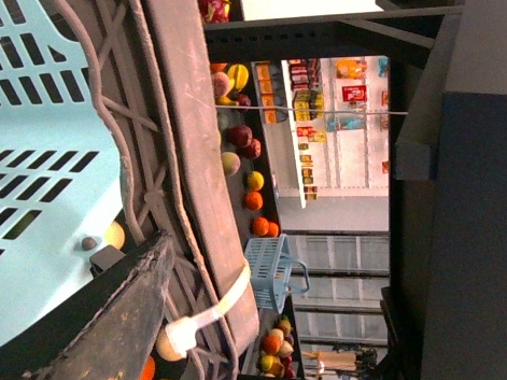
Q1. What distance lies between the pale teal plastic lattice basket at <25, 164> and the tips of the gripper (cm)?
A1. Something like 27.2cm.

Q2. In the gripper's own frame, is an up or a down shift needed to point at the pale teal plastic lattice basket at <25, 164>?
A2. Go down.

